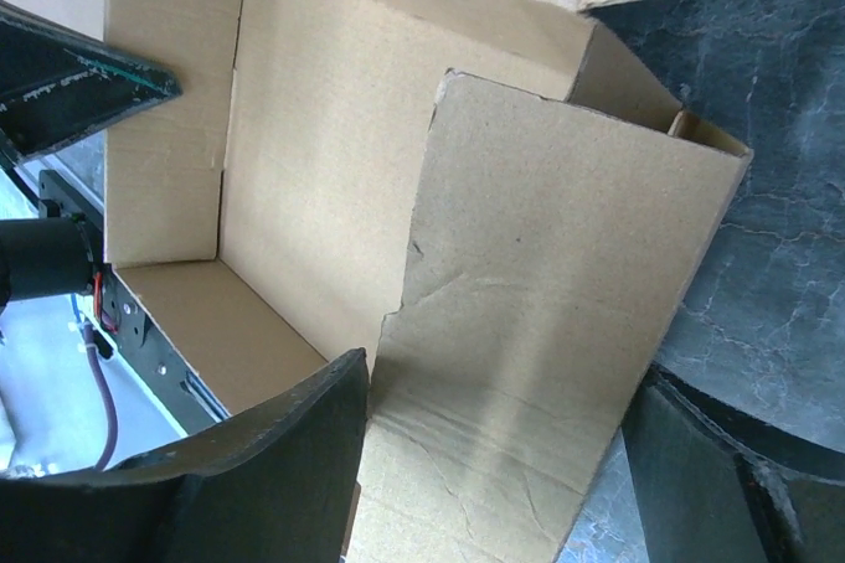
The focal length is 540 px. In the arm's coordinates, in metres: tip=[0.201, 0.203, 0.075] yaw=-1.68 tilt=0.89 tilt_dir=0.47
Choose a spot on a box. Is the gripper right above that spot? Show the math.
Box: at (484, 123)
Spot straight below the gripper: (492, 359)
Offset right in the image ≈ 0.016 m
Offset up in the image ≈ 0.059 m
Image right, in the arm's axes = (cos(yaw), sin(yaw)) = (cos(-1.68), sin(-1.68)) = (-0.109, -0.994)
Image up, in the arm's axes = (-sin(yaw), cos(yaw)) = (0.994, -0.109)
Move = offset right · image right + offset up · image up = 0.016 · (-0.109, -0.994) + 0.059 · (0.994, -0.109) = (0.057, -0.022) m
New position = tip + move = (0.201, 0.203) + (0.057, -0.022) = (0.258, 0.181) m
Length of the move = √(0.057² + (-0.022)²) = 0.061 m
Lined up (within 0.02 m)? 0.061 ≥ 0.02, so no
